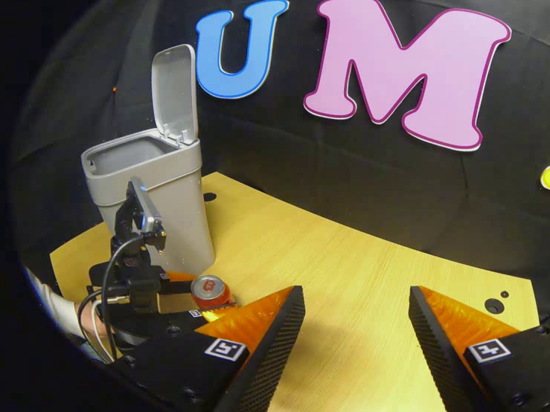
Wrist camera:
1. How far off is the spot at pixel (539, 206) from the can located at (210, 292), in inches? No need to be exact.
24 in
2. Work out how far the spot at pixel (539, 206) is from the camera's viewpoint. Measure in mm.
239 mm
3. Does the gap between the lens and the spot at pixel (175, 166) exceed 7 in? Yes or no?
yes
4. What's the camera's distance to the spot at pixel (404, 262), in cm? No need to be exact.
48 cm
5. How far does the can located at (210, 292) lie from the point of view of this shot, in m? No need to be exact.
0.32 m
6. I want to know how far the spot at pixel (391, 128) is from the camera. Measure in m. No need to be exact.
0.38 m
